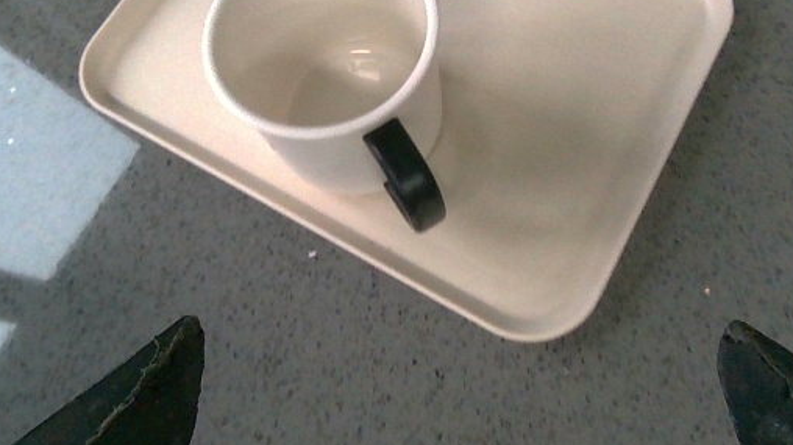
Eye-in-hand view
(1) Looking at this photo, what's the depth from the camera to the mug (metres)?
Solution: about 0.307 m
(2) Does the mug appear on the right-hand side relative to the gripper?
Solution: no
